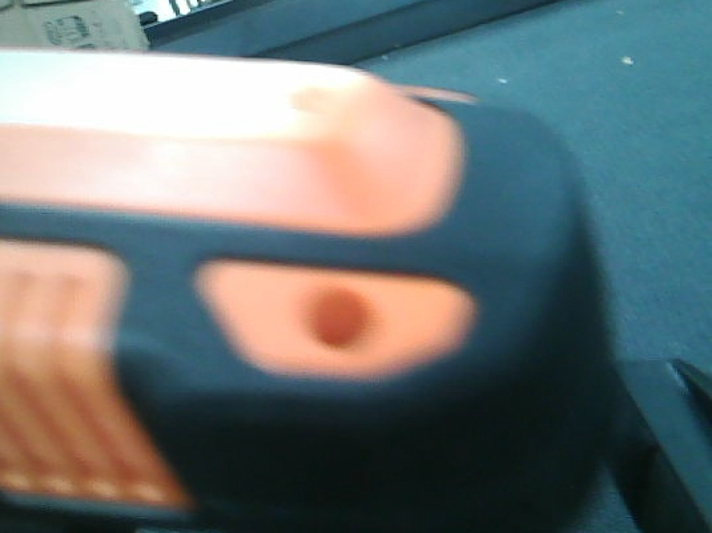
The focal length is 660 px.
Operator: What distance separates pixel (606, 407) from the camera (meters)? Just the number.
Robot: 0.068
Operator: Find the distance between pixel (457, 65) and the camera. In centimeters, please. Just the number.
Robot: 59.2
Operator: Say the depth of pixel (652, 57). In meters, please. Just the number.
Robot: 0.475
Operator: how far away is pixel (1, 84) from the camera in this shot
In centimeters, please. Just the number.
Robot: 7.5
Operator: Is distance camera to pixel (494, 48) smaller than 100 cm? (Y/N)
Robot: Y
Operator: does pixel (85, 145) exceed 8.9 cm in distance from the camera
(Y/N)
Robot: N
